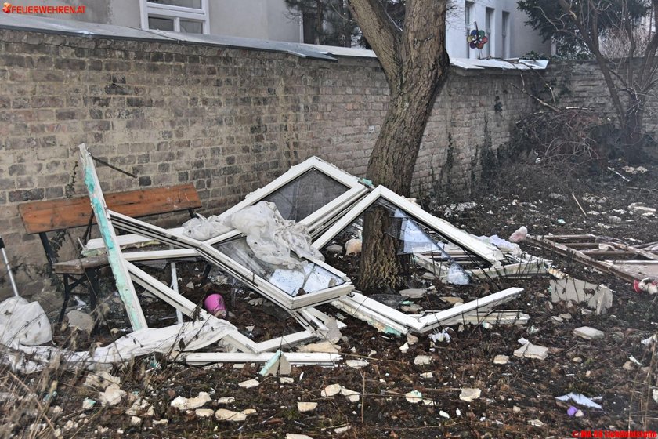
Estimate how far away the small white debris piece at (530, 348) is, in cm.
435.9
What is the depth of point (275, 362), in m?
4.047
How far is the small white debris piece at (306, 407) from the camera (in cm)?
364.1
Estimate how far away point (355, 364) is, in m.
4.242
